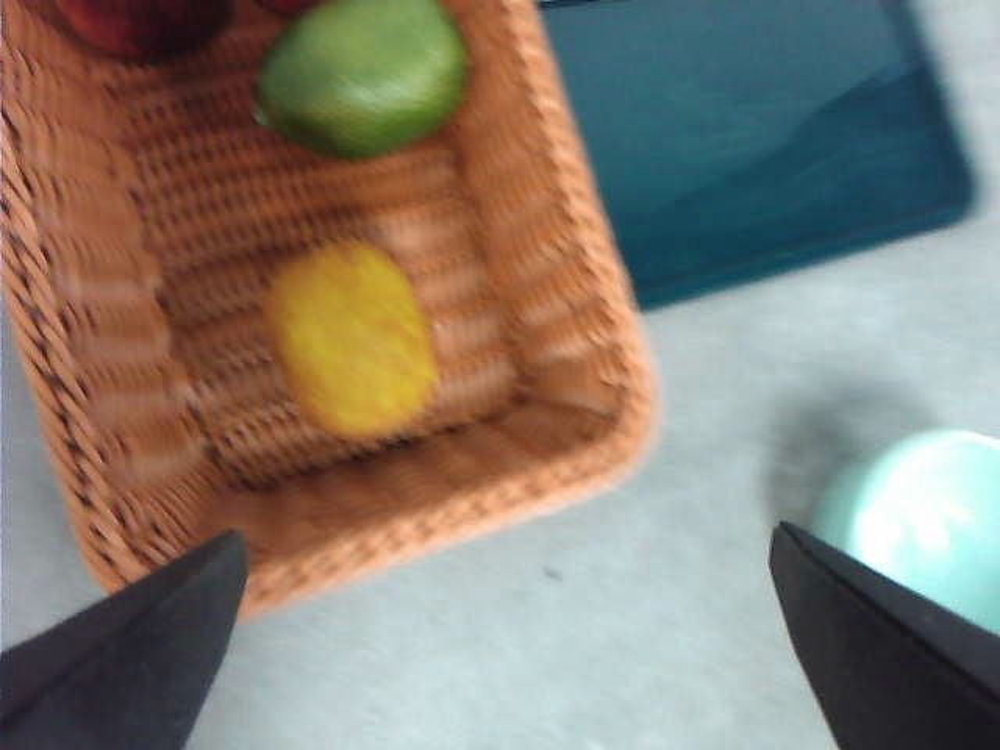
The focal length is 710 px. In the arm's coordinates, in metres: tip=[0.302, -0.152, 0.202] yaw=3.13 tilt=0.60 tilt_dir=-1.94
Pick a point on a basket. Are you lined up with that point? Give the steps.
Basket: pixel (94, 392)
Where the gripper would land if it went straight down: (433, 535)
Gap right in the image ≈ -0.106 m
Gap up in the image ≈ 0.044 m
Image right, in the arm's axes = (cos(yaw), sin(yaw)) = (cos(3.13), sin(3.13)) = (-1.000, 0.012)
Image up, in the arm's axes = (-sin(yaw), cos(yaw)) = (-0.012, -1.000)
Move = gap right * image right + gap up * image up = -0.106 * (-1.000, 0.012) + 0.044 * (-0.012, -1.000) = (0.105, -0.045) m
New position = tip + move = (0.302, -0.152) + (0.105, -0.045) = (0.407, -0.197) m
Length of the move = sqrt(0.105^2 + (-0.045)^2) = 0.114 m
Lined up (within 0.02 m)? 0.114 >= 0.02, so no
